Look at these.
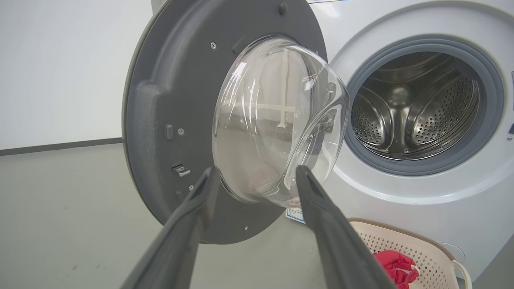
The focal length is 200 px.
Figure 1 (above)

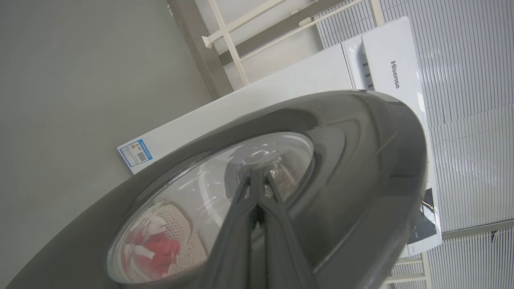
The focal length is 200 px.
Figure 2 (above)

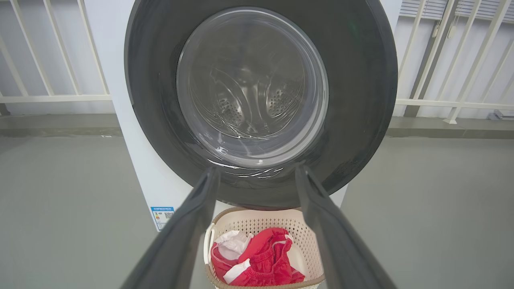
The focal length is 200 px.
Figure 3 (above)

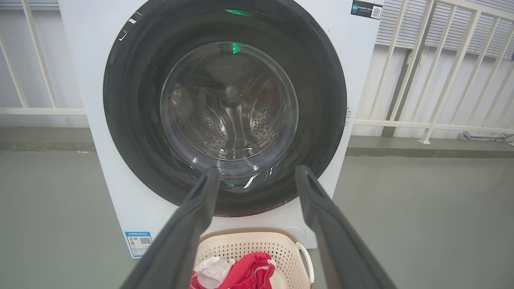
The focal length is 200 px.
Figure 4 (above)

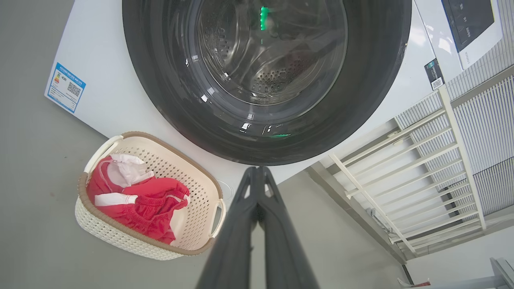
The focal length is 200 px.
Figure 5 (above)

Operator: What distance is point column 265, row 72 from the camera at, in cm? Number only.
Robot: 43.0
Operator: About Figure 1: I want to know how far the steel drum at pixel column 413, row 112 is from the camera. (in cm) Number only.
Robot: 70.1
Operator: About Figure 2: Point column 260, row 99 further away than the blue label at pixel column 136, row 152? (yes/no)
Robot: no
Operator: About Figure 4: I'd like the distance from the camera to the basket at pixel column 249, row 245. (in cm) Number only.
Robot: 56.5
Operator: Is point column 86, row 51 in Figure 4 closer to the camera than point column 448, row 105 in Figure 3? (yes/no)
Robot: yes
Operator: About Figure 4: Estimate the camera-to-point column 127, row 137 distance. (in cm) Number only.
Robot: 38.3
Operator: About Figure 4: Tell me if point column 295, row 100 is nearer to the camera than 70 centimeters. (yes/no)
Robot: yes
